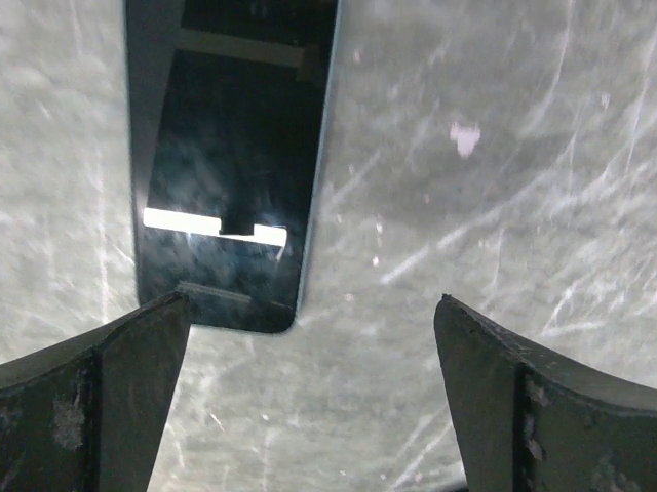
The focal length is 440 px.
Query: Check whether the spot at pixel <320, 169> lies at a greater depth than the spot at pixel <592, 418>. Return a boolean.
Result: true
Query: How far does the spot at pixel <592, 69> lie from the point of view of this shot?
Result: 6.4 in
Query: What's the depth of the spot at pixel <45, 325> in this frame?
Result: 8.1 in
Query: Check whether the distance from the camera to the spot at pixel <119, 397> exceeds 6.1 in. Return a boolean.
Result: false
